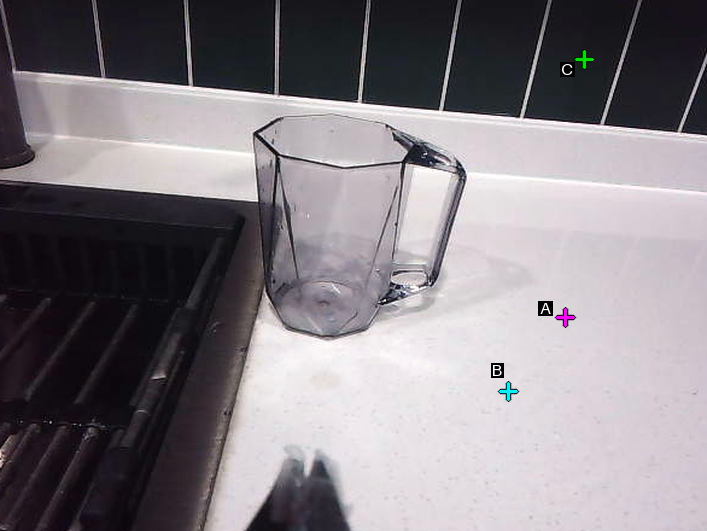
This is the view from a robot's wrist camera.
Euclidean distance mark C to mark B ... 35.2 cm
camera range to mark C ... 48.8 cm
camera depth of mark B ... 27.3 cm
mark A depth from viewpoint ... 33.4 cm
